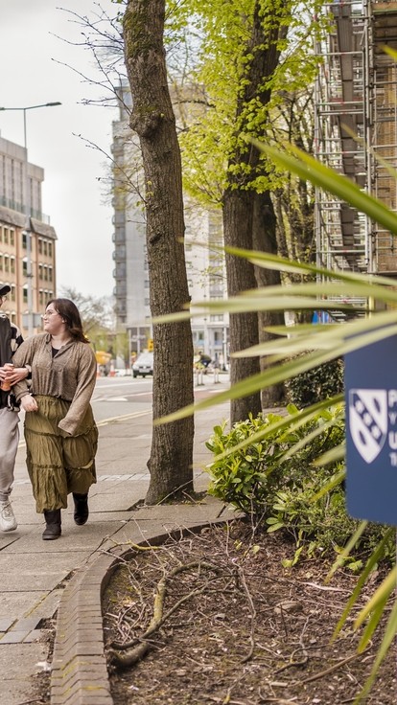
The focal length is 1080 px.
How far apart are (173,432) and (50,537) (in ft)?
4.91

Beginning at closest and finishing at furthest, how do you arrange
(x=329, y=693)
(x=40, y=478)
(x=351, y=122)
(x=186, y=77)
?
(x=329, y=693), (x=40, y=478), (x=351, y=122), (x=186, y=77)

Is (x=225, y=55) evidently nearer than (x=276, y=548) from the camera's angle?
No

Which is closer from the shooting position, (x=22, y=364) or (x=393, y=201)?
(x=22, y=364)

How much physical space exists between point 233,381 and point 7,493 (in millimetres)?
5914

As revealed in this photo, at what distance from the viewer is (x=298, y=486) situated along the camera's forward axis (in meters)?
6.20

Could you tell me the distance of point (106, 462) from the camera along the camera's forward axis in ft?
44.8

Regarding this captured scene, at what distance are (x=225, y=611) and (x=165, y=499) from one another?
11.3ft

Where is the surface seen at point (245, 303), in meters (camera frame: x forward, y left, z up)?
(2.22, -0.10, 0.10)

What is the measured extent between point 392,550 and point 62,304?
142 inches

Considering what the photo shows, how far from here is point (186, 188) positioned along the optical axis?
1762 cm

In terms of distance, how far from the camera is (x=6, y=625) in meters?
5.06

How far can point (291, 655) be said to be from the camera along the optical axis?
13.5ft

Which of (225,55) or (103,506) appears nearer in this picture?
(103,506)

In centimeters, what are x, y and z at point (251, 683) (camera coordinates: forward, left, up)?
(386, -19, -119)

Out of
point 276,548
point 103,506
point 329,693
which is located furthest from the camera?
point 103,506

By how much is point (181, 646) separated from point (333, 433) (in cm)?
224

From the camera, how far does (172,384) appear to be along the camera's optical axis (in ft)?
27.7

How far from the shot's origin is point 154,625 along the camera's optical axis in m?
4.48

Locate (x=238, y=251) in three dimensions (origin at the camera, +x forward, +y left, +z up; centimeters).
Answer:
(241, -9, 23)

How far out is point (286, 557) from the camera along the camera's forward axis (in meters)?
5.82

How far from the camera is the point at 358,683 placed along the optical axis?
3.79 m

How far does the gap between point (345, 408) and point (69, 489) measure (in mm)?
5257
